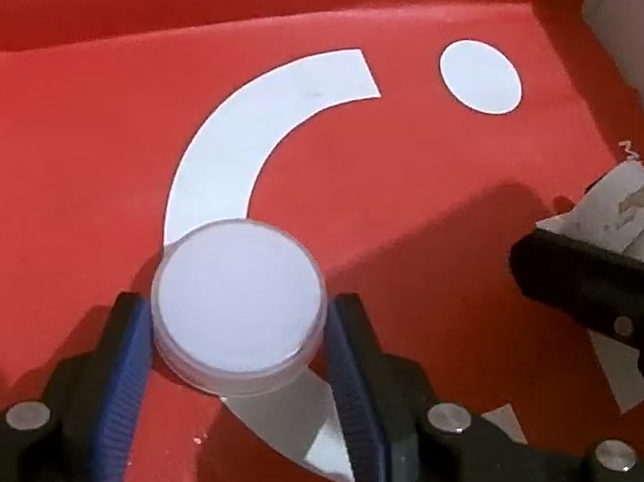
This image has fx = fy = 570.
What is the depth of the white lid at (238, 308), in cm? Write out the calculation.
True span ≈ 4.0 cm
Endpoints: (235, 220), (241, 394)
Apparent span = √((241 − 235)² + (394 − 220)²) = 174 px
Distance from the camera = focal length × true span ÷ apparent span = 570 × 4.0 ÷ 174 = 13.1 cm
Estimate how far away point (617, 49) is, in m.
0.21
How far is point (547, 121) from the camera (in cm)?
18.0
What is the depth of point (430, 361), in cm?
13.1
